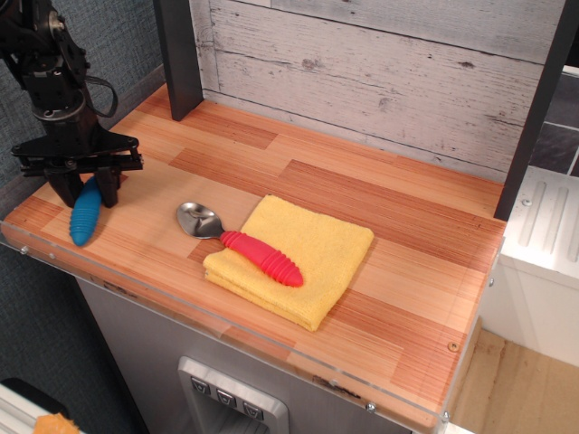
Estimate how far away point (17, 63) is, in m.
0.402
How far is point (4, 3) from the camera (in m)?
0.298
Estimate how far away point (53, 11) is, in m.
0.375
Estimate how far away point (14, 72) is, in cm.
39.3
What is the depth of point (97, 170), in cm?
46.6
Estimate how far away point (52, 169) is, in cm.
46.1
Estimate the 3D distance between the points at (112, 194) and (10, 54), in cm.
14.7
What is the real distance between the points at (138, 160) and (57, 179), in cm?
7.0
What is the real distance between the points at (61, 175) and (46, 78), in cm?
9.6
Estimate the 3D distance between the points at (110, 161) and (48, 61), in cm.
9.6
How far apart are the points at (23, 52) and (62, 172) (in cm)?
12.2
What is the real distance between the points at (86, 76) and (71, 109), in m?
0.031
